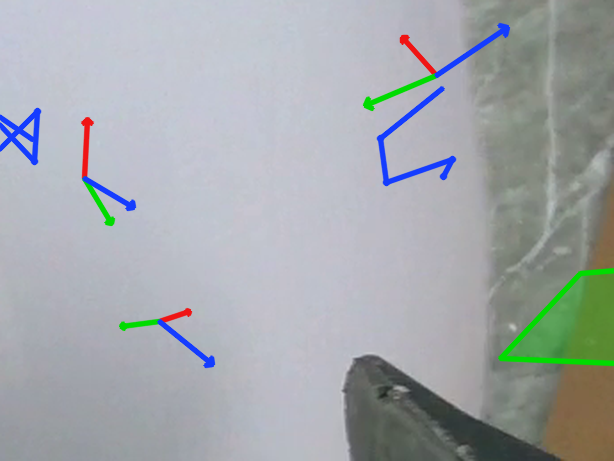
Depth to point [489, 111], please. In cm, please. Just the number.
52.8
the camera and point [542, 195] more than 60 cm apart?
no
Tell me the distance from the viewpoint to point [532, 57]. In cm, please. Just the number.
52.5
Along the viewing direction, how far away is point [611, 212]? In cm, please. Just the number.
48.9
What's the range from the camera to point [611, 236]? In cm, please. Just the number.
48.6
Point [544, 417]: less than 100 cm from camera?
yes
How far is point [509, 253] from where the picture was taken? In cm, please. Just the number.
50.5
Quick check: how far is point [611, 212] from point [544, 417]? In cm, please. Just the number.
12.8
